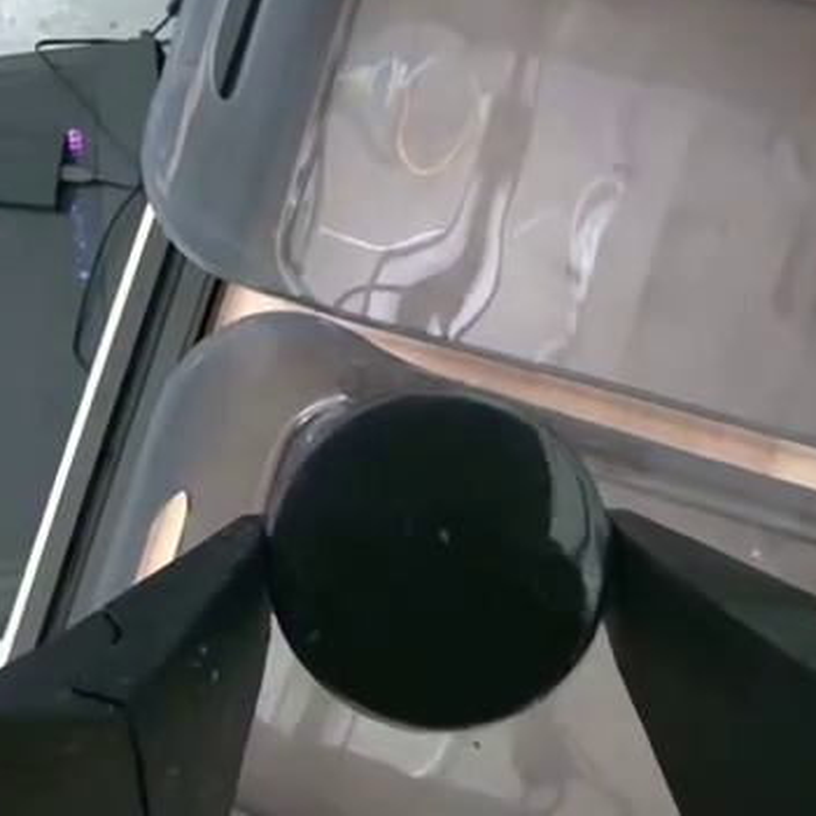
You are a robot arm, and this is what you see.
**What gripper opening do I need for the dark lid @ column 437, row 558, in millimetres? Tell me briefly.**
To grasp the dark lid @ column 437, row 558, the gripper must open about 41 millimetres.

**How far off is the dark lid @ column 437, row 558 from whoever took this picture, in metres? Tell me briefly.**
From the viewpoint of this photo, the dark lid @ column 437, row 558 is 0.093 metres away.

